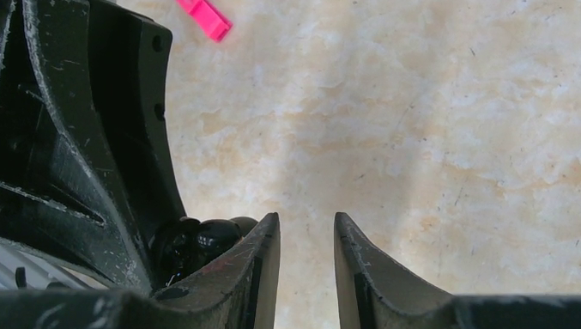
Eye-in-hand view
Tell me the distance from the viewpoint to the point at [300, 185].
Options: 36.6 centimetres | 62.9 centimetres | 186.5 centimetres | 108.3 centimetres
36.6 centimetres
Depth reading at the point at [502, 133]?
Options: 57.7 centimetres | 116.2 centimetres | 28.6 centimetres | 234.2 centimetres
28.6 centimetres
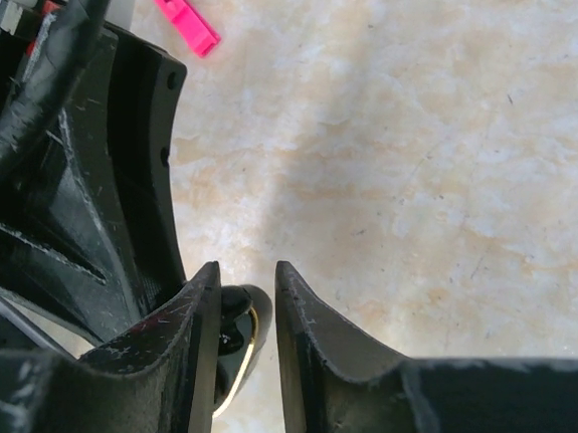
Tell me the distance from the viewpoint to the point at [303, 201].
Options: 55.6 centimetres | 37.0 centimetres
37.0 centimetres
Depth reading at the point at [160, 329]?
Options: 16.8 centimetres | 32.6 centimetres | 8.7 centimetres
8.7 centimetres
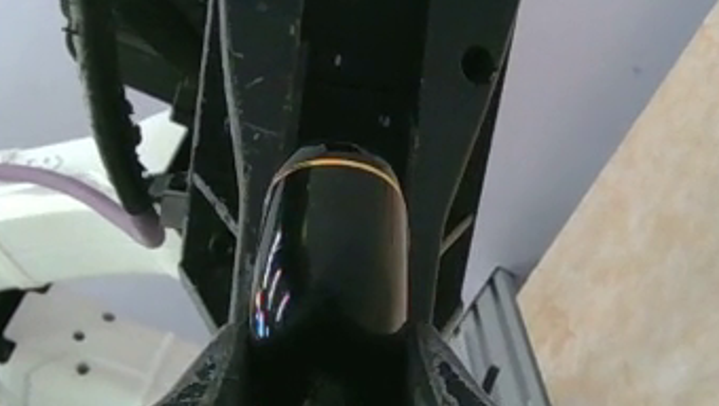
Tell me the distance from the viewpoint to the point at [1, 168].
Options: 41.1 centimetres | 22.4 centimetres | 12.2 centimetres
41.1 centimetres
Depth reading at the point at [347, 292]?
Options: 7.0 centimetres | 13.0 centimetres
13.0 centimetres
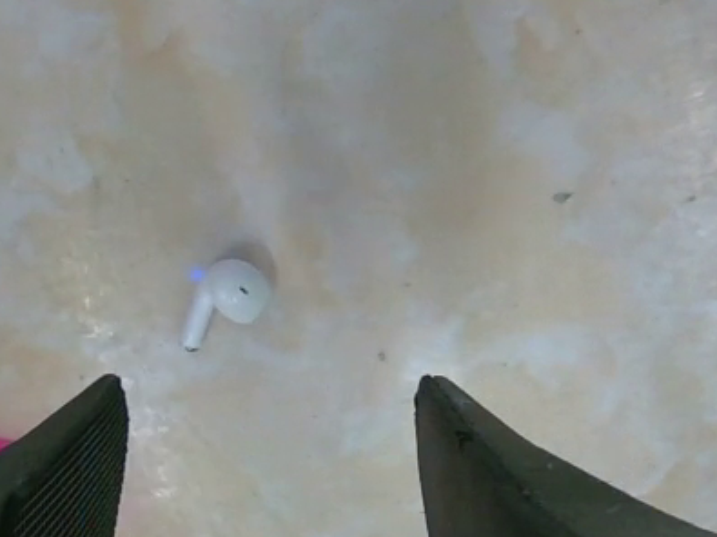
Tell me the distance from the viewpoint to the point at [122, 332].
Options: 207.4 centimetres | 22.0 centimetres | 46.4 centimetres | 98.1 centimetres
22.0 centimetres
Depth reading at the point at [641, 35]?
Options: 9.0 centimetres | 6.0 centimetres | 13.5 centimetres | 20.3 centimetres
20.3 centimetres
